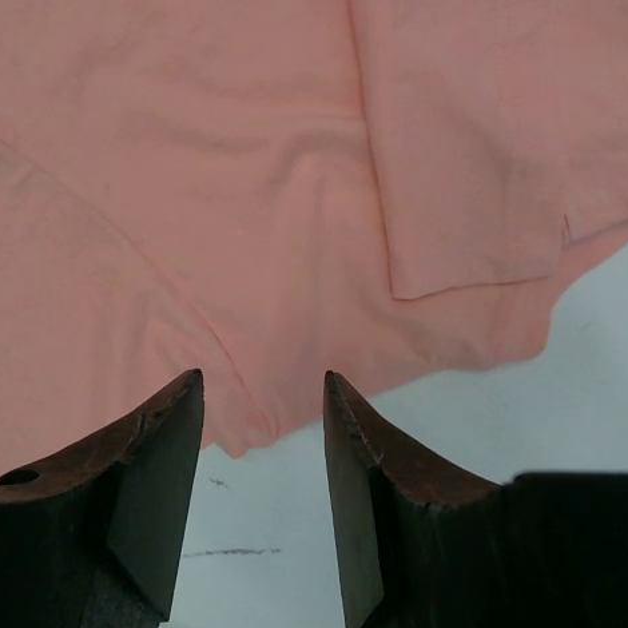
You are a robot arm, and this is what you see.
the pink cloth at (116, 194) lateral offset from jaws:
left 2.7 inches
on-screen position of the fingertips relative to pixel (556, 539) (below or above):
above
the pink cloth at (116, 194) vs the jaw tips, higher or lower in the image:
higher
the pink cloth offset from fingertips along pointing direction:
4.3 inches
